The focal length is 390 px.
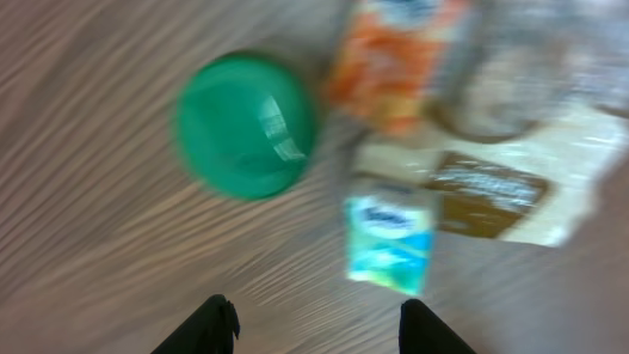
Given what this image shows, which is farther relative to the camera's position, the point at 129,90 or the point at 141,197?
the point at 141,197

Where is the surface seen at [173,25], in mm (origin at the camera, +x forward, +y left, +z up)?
(236, 85, 92)

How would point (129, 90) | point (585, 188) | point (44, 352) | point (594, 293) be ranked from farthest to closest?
1. point (44, 352)
2. point (594, 293)
3. point (129, 90)
4. point (585, 188)

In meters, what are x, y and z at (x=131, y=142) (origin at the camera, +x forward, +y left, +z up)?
(0.271, 0.126, 0.024)

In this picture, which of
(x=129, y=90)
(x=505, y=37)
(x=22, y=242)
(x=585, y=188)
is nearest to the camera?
(x=505, y=37)

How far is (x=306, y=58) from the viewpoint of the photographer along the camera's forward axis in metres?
0.23

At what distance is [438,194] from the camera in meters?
0.23

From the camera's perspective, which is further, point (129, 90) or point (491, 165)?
point (129, 90)

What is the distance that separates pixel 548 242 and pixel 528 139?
100mm

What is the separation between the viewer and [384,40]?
0.640ft

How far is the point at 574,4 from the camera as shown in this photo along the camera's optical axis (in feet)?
0.59

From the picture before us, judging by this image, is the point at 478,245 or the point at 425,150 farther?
the point at 478,245

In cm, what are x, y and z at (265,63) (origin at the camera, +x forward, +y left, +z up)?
(15.8, 2.0, 4.6)

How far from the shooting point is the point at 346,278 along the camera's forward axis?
29.9 cm

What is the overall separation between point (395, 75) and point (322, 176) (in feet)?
0.30

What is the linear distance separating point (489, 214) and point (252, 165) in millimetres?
153

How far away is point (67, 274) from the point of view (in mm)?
327

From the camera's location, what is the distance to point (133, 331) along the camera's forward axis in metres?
0.35

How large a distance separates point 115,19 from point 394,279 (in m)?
0.24

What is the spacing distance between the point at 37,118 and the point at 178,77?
11.0 cm

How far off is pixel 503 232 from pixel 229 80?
7.81 inches

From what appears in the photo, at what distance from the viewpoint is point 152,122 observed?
0.26 meters

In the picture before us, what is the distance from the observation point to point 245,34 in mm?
233
